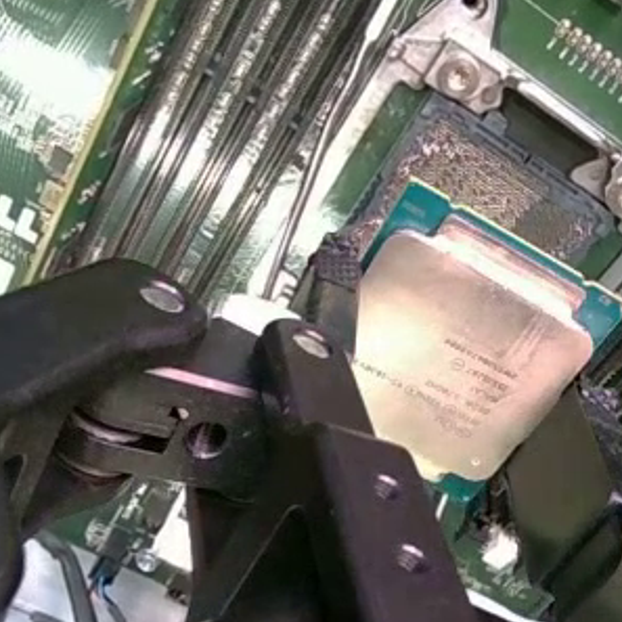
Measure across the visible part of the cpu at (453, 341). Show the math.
Actual size ≈ 4.2 cm
Edge pixels: (359, 282), (553, 403)
Size in pixels = √((553 - 359)² + (403 - 282)²) = 229 px
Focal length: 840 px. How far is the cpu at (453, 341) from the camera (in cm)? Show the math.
Distance = focal length · actual size / size in pixels = 840 · 4.2 / 229 = 15.4 cm
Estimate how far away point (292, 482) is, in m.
0.090
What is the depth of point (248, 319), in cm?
12.0
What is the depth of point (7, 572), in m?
0.062
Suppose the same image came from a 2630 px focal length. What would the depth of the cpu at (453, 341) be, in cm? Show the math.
Distance = focal length · actual size / size in pixels = 2630 · 4.2 / 229 = 48.2 cm
